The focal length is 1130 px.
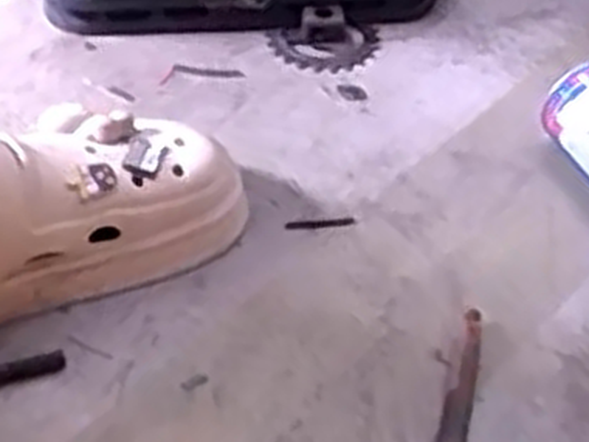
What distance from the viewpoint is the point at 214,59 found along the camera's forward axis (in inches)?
36.08

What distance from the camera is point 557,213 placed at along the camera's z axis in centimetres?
79.5

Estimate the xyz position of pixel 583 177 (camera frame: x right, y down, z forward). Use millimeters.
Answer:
(212, -32, 821)

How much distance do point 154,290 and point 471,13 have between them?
40.9 cm

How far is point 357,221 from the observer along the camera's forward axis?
78.5 cm

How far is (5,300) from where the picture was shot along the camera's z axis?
2.282ft

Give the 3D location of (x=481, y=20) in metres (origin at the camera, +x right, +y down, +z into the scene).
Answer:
(0.160, -0.171, 0.971)

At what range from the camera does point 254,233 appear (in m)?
0.773

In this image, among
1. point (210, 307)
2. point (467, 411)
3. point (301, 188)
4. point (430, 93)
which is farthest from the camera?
point (430, 93)

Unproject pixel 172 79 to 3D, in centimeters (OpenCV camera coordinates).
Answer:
(-9.4, -10.9, 89.5)

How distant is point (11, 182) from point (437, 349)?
272 millimetres

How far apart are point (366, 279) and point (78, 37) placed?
341mm

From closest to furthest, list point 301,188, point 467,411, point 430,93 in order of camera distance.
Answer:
point 467,411 → point 301,188 → point 430,93

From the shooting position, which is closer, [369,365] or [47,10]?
[369,365]

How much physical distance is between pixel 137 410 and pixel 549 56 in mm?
480

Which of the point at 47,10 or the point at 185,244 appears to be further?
the point at 47,10

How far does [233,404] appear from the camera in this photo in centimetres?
66.4

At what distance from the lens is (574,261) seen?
763mm

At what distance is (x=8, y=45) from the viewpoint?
35.80 inches

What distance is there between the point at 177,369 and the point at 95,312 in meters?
0.072

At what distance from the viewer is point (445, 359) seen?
0.690 metres

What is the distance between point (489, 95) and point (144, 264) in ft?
1.095
